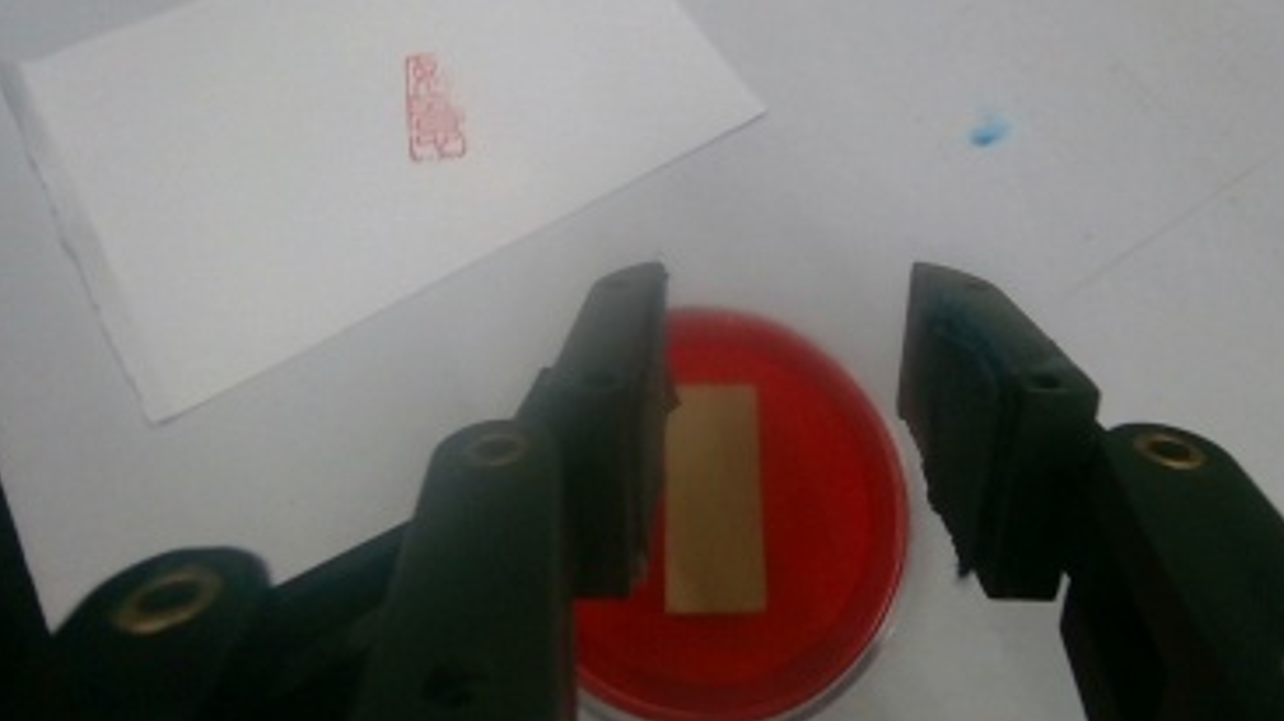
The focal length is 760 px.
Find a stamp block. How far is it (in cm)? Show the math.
Location: (715, 498)
Opposite edges: (715, 386), (715, 614)
Size in the image = 614 − 386 = 228 px
True size ≈ 3.5 cm
Depth = focal length × true size ÷ size in the image = 760 × 3.5 ÷ 228 = 11.7 cm
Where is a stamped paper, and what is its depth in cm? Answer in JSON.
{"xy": [334, 131], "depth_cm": 18.0}
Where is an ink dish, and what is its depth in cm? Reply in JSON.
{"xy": [827, 558], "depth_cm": 13.9}
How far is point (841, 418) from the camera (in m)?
0.150
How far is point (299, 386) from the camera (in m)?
0.155
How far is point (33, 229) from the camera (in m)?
0.164
